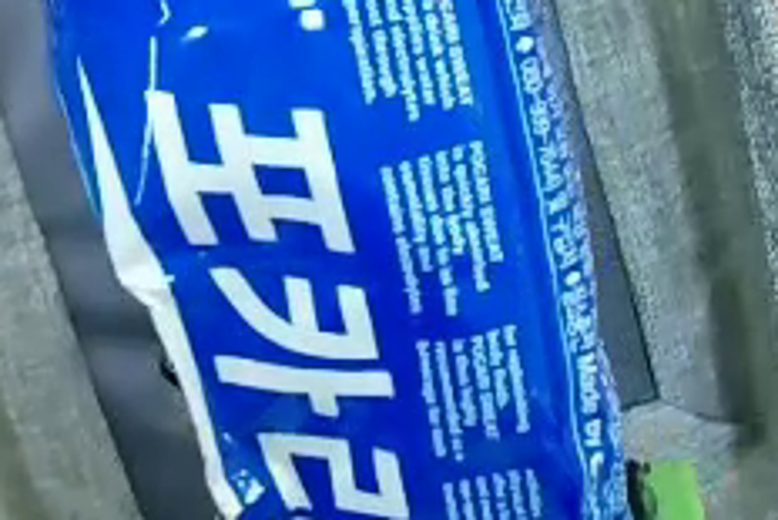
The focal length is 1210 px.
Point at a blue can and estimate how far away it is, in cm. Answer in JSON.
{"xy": [313, 88], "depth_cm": 9.6}
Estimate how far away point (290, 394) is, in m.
0.104
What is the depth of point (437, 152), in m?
0.099
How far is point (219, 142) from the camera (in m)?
0.098
